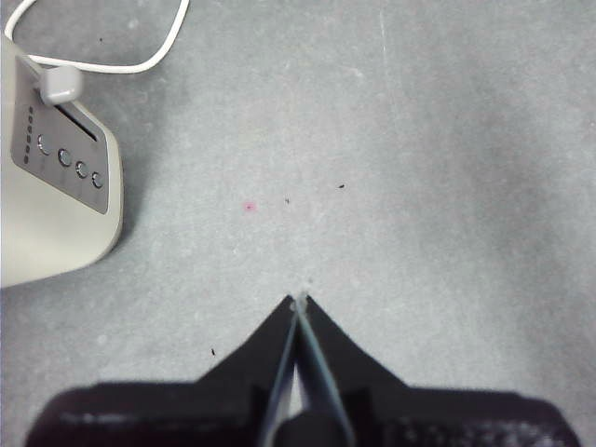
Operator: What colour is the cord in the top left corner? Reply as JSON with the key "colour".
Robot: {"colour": "white"}
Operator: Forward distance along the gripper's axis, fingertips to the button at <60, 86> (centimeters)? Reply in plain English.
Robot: The remaining forward travel before the fingers are even with the button at <60, 86> is 18.4 cm.
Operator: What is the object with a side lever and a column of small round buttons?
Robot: It looks like a toaster.
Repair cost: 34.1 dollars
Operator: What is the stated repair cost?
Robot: 34.1 dollars
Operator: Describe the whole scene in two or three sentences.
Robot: A mostly bare grey surface with a few small dark specks and a reddish spot is seen from above. A cream-coloured appliance that looks like a toaster is partly in view at the left, with a cord near the top left corner. Dark gripper fingers reach in from the bottom edge.
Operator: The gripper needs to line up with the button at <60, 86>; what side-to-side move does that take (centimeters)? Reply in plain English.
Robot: In the left-right direction, the button at <60, 86> is displaced from the claw by 16.4 cm to the left.
